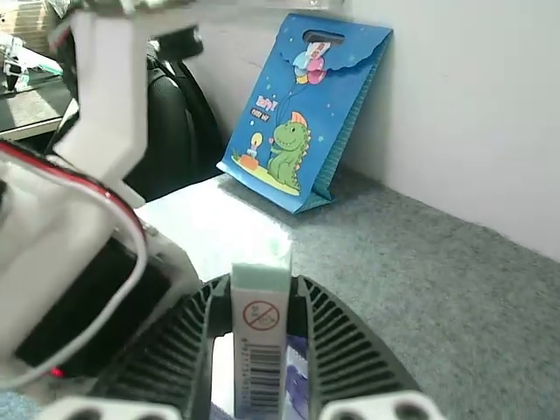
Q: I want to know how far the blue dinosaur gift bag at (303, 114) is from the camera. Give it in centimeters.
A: 51.2
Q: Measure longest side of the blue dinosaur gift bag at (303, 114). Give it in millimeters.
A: 248
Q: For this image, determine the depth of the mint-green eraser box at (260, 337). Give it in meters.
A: 0.126
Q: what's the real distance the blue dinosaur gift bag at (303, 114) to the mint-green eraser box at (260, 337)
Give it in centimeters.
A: 42.2
